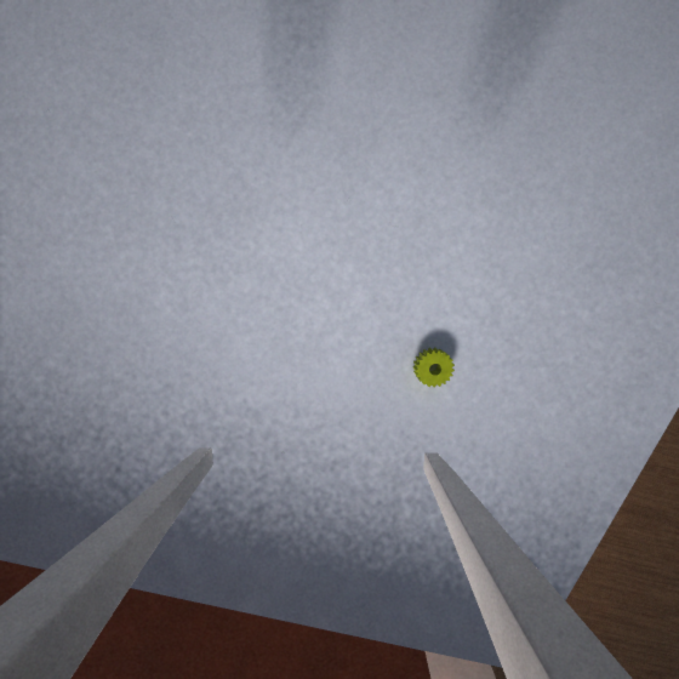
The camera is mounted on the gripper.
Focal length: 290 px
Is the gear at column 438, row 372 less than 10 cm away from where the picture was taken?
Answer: nope
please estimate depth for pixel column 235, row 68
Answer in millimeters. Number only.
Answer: 182
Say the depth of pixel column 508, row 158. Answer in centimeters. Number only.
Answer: 19.2
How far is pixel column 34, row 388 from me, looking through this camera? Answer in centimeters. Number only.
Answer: 23.2
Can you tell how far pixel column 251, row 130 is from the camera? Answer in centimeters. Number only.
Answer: 19.0
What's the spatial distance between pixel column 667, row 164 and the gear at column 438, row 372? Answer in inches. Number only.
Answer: 8.0
